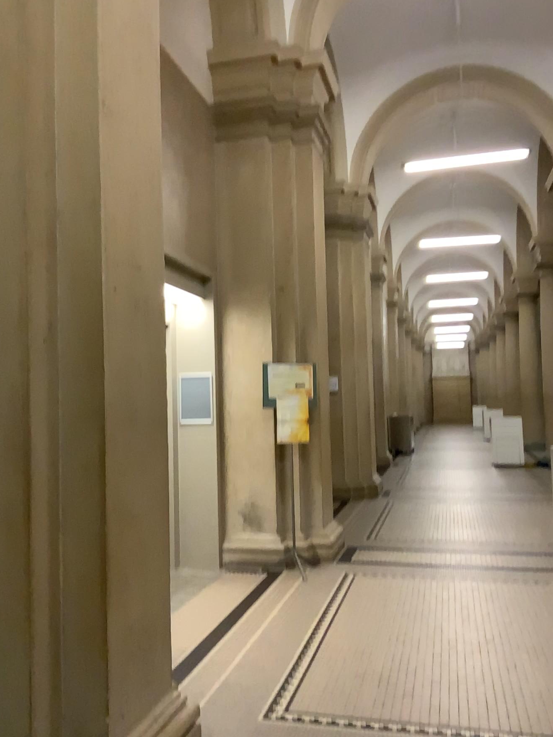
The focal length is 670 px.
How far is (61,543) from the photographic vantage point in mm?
2326

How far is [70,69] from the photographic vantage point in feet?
7.86

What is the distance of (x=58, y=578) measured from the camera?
2.31m

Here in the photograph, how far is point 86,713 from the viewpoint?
90.5 inches

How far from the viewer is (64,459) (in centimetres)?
233

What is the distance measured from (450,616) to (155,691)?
97.3 inches

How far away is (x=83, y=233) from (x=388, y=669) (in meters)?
2.75

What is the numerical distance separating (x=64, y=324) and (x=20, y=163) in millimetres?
552

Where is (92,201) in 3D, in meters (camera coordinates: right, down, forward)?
(-0.65, -0.59, 2.38)

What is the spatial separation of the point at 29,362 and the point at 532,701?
9.05 feet

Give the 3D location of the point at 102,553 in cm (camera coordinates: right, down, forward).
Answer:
(-60, 64, 232)

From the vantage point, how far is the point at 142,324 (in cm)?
265

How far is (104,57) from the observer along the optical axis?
8.11 ft

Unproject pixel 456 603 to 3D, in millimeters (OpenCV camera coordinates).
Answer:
(1250, 1629, 4654)

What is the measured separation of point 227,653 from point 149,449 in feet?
6.01

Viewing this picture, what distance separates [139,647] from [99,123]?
75.8 inches

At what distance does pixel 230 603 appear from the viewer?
4798mm

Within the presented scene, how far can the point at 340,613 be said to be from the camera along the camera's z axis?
4540mm

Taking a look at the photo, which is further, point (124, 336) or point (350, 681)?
point (350, 681)
